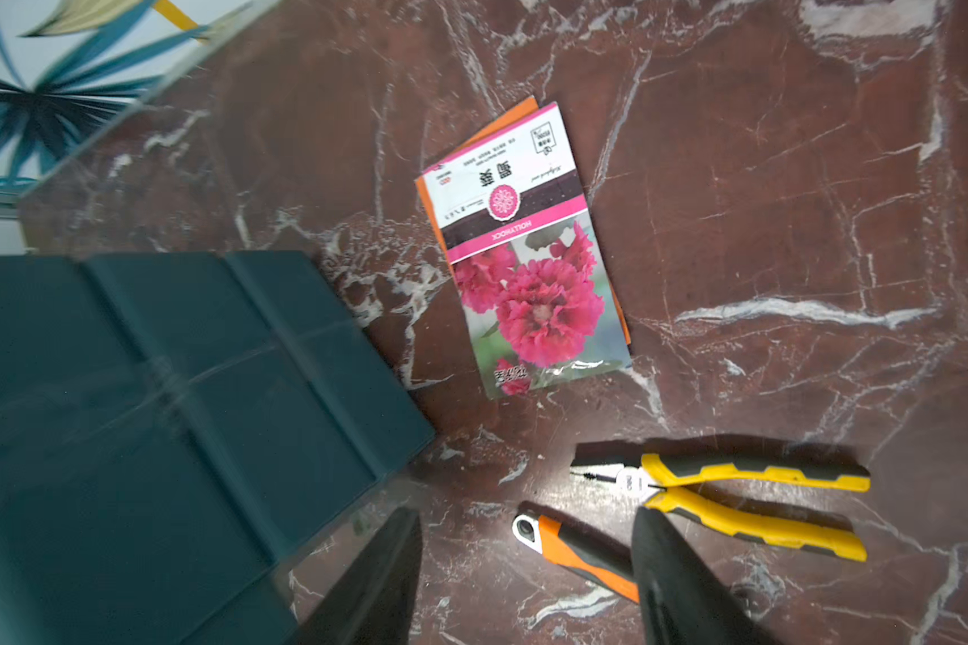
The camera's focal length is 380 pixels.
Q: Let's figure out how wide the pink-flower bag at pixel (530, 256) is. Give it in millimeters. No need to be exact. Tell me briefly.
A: Roughly 113 millimeters.
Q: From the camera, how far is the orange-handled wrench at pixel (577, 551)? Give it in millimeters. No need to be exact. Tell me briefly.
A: Estimated at 288 millimeters.
